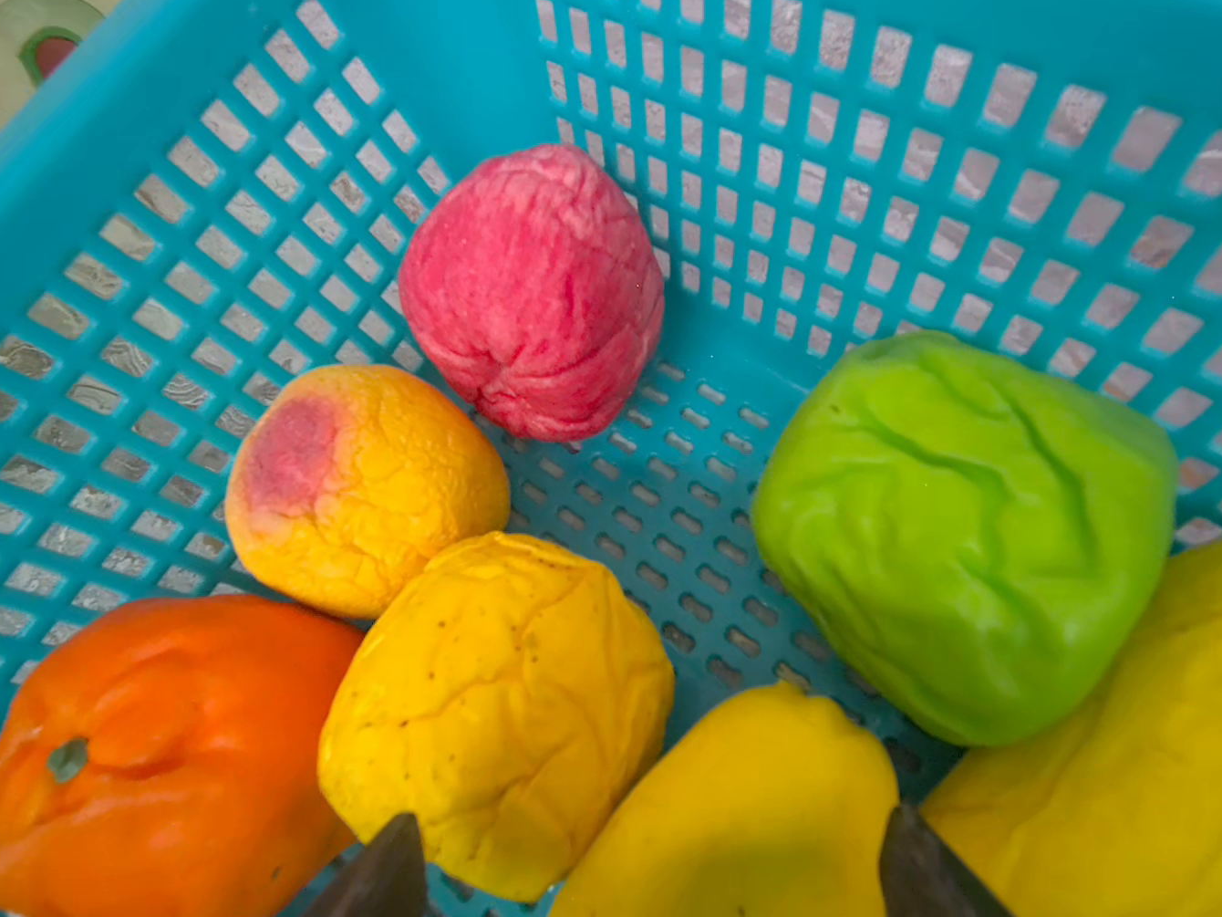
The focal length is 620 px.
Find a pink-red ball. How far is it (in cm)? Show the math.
Position in the image: (529, 292)
Opposite edges: (451, 387), (632, 205)
Apparent span = √((632 − 451)² + (387 − 205)²) = 257 px
True span ≈ 6.2 cm
Distance from the camera = focal length × true span / apparent span = 620 × 6.2 / 257 = 15.0 cm
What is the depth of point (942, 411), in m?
0.111
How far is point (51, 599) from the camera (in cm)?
15.0
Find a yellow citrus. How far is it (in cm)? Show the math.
Position in the image: (497, 710)
Opposite edges: (375, 623), (617, 804)
Apparent span = √((617 − 375)² + (804 − 623)²) = 302 px
True span ≈ 5.8 cm
Distance from the camera = focal length × true span / apparent span = 620 × 5.8 / 302 = 11.9 cm
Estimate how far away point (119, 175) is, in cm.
12.4
